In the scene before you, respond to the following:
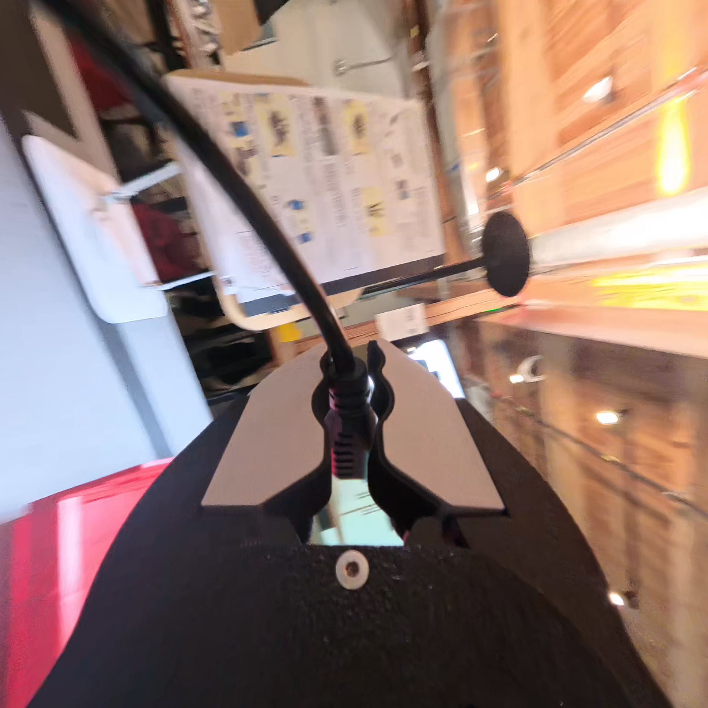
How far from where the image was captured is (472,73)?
2718mm

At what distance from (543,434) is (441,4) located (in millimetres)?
4585

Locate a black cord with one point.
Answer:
[245, 207]

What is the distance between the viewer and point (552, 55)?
252.2cm

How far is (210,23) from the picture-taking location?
65.20 inches

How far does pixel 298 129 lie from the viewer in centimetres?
44.6

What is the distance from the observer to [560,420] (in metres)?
3.367

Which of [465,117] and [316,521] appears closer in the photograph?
[316,521]

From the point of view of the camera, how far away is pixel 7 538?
22.5 centimetres

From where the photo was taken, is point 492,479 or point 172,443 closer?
point 492,479

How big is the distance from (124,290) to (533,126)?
137.00 inches

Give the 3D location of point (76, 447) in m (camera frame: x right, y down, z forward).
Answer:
(-0.281, 0.095, 0.301)

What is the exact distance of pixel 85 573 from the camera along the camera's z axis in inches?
10.74

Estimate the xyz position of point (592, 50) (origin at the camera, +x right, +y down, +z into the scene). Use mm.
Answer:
(1770, -2259, 2209)

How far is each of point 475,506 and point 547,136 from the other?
3673mm

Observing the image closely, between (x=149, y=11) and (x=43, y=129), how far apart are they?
1.749 metres

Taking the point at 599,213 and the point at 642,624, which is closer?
the point at 599,213

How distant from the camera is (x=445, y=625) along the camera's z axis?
0.140ft
